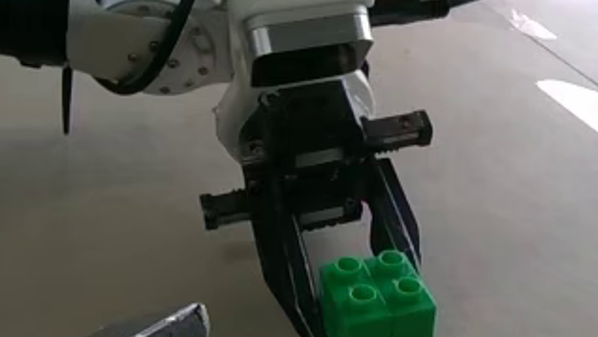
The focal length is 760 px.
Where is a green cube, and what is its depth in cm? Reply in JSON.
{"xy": [378, 305], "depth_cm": 23.2}
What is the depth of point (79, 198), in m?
0.329
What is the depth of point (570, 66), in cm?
51.2
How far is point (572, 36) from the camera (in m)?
0.562
